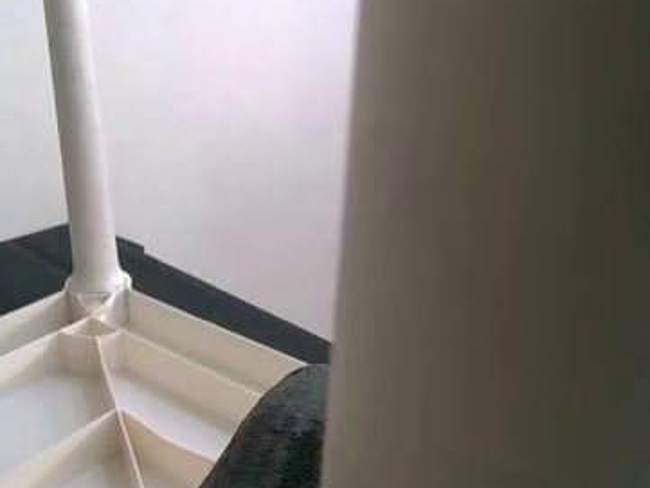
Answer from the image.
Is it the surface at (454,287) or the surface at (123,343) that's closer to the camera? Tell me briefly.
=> The surface at (454,287) is nearer.
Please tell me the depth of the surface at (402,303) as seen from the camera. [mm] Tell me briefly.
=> Somewhere near 62 millimetres.
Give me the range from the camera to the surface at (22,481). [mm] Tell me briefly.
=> Roughly 444 millimetres.
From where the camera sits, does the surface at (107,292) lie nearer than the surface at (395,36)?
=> nope
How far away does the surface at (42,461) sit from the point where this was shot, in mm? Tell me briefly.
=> It's 456 millimetres away.
